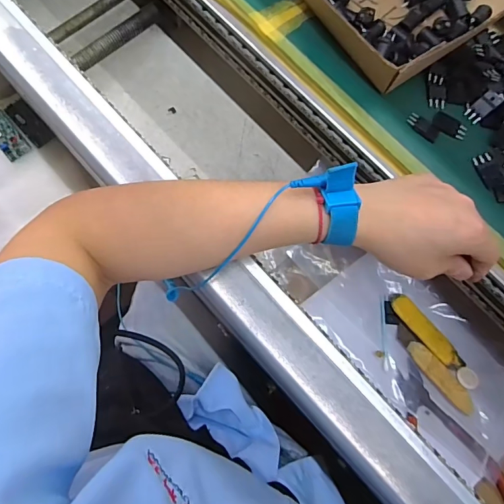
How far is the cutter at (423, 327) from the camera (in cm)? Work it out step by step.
Opposite edges: (393, 297), (459, 367)
True span across the view ≈ 9.7 cm
Span in the image = √((459 - 393)² + (367 - 297)²) = 96 px
Focal length ≈ 420 px
Depth = focal length × true span / span in the image = 420 × 9.7 / 96 = 42.4 cm
